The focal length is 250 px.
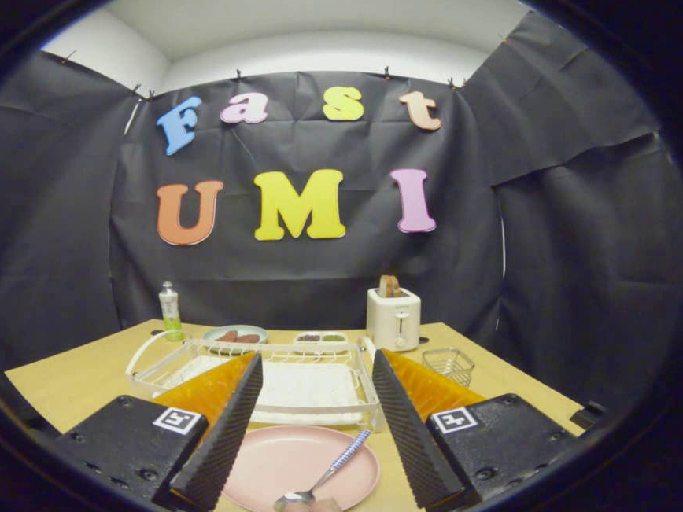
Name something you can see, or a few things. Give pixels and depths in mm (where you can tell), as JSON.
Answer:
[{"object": "white toaster", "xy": [393, 319], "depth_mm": 615}, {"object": "pink plate", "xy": [297, 469]}, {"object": "small wire basket", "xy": [448, 365]}, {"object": "wooden desk", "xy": [69, 383]}, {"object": "white dish rack", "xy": [282, 374], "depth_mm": 464}]

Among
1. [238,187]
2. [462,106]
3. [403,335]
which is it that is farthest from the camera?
[462,106]

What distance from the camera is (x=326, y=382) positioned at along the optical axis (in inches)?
17.16

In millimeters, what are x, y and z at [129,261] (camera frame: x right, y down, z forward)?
(-942, 29, 837)

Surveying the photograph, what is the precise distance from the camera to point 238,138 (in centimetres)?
93.8

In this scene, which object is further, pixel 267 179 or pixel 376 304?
pixel 267 179

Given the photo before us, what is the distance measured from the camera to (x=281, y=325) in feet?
3.019

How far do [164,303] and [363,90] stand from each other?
137.6 cm

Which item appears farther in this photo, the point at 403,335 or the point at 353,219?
the point at 353,219

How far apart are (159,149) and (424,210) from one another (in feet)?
4.176

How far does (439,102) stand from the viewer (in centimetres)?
105.2

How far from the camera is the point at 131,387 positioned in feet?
0.863

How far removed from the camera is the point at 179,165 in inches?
35.29

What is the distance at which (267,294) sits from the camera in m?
0.924

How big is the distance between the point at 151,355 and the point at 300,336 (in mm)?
455

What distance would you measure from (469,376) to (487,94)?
1403 mm

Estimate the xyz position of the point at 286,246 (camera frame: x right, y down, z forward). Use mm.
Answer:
(-206, -41, 946)

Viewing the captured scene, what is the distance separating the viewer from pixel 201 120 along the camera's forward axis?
2.996 feet
